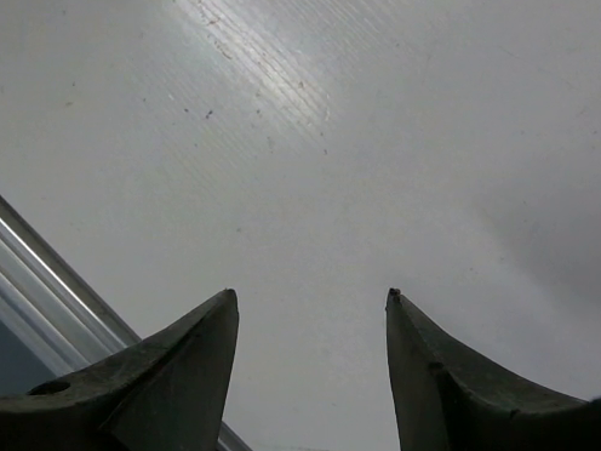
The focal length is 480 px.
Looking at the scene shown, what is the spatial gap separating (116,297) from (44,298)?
3.04 inches

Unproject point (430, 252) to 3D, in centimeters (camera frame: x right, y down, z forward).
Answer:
(7.6, 1.6, 27.2)

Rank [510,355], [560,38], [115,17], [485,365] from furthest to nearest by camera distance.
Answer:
[115,17] > [510,355] > [560,38] > [485,365]

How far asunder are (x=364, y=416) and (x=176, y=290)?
0.161 metres

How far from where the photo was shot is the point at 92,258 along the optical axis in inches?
14.59

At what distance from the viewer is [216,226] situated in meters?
0.321

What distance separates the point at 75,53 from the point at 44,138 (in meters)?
0.070

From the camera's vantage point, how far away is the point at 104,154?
0.336 metres

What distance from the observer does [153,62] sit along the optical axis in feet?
0.987

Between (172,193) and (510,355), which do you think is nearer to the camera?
(510,355)

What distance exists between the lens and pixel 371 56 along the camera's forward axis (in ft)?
0.829

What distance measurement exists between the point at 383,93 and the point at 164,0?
0.464 feet

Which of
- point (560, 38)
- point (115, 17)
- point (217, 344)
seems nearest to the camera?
point (217, 344)

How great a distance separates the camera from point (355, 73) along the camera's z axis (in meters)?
0.258

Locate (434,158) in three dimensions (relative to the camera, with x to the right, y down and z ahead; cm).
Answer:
(7.3, -3.6, 25.6)

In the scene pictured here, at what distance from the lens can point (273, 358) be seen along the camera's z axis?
337 millimetres

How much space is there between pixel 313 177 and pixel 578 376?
0.633 ft

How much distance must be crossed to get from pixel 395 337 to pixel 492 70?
6.60 inches

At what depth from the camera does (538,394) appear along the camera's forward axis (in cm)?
7.0

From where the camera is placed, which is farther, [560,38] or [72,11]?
[72,11]

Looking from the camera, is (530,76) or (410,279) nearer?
(530,76)

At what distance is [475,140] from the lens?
0.246 meters

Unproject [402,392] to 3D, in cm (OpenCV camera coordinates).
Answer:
(2.5, 4.0, 11.3)
